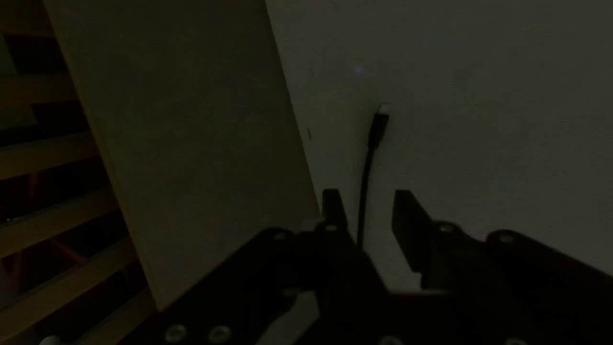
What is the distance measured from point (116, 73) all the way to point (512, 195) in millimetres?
267

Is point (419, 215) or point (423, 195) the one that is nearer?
point (419, 215)

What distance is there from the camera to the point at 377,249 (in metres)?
0.226

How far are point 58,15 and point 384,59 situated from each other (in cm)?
22.7

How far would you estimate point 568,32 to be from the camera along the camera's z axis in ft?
0.573

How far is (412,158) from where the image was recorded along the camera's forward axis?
206mm

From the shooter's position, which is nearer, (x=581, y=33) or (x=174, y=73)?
(x=581, y=33)

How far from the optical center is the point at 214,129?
0.784 feet

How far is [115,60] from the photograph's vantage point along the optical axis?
0.800 ft

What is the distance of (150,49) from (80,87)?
0.220 feet

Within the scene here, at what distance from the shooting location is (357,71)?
0.202 metres

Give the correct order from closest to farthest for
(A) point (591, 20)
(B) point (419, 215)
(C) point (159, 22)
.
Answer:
(B) point (419, 215) → (A) point (591, 20) → (C) point (159, 22)

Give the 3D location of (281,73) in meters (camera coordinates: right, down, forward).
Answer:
(-0.016, -0.062, 0.218)

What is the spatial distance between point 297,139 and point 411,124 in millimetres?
70

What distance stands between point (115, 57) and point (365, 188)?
0.633 ft

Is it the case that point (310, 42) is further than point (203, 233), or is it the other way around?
point (203, 233)

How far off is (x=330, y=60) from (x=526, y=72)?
10.3cm

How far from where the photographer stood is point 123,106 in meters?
0.251

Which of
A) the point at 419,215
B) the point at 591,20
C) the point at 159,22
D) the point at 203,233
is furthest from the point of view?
the point at 203,233

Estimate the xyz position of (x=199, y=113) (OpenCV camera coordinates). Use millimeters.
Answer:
(-73, -41, 239)

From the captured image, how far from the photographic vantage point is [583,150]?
18.5 cm

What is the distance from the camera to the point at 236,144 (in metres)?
0.238

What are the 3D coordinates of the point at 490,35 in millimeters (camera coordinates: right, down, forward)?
(95, -72, 182)
